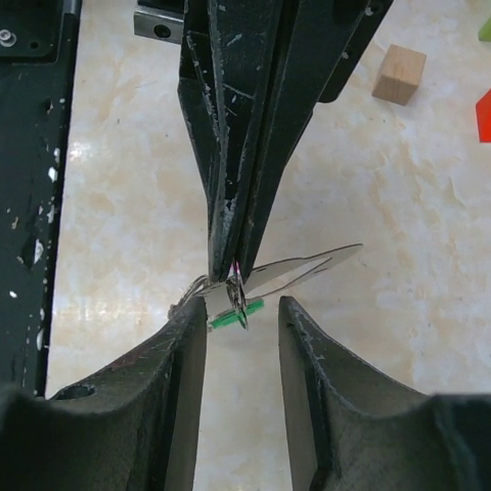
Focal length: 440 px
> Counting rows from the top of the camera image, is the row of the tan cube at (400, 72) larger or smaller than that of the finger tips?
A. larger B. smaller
B
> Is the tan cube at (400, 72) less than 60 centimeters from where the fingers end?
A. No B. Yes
B
